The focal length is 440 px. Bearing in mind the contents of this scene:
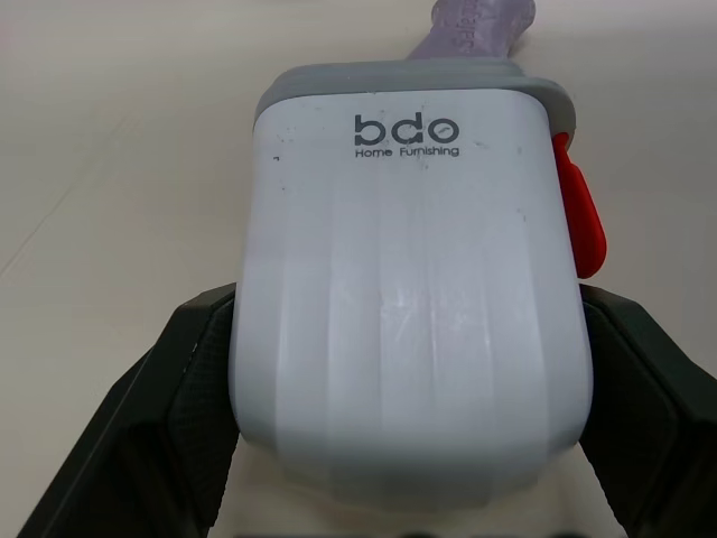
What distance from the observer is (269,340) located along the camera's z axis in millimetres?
70

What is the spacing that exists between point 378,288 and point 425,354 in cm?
1.3

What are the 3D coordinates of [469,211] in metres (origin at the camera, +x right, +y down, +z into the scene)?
(0.019, -0.010, 0.076)

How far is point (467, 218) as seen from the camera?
0.076 meters

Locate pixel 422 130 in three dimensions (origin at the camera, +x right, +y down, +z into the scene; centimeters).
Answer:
(1.2, -2.6, 8.3)

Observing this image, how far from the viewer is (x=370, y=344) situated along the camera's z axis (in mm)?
67

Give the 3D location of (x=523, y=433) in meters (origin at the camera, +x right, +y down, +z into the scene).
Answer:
(0.024, 0.024, 0.064)

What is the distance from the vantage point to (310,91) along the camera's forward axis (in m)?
0.085

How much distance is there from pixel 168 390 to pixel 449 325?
4.2 cm

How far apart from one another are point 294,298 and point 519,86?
0.059 metres

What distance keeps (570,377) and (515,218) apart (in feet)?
0.089

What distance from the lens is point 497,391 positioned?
6.5cm

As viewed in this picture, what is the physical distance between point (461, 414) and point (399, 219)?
3.3cm

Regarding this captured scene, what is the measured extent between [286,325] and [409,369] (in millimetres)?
20

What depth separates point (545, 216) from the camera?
76 millimetres

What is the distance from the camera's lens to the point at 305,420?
6.5cm

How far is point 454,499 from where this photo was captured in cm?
6.7

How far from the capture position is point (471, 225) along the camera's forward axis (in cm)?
7.5
